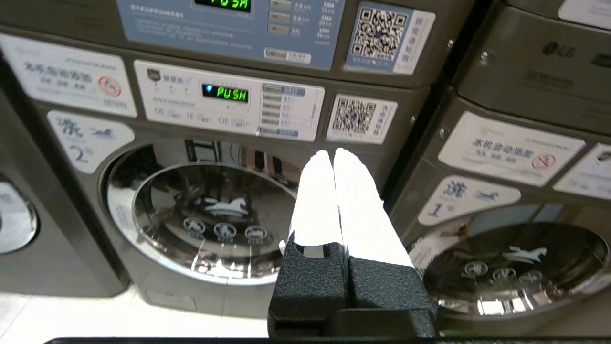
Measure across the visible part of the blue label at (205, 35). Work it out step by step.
Actual span ≈ 28.2 cm
Edges: (125, 35), (337, 35)
Span in the image = 337 - 125 = 212 px
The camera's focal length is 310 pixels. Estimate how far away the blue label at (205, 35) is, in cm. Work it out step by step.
Distance from the camera = focal length × actual span / span in the image = 310 × 28.2 / 212 = 41.2 cm
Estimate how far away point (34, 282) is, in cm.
99.8
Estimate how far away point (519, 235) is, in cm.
67.4
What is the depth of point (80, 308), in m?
1.073
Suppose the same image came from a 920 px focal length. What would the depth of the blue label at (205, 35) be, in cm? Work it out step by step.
Distance from the camera = focal length × actual span / span in the image = 920 × 28.2 / 212 = 122.4 cm
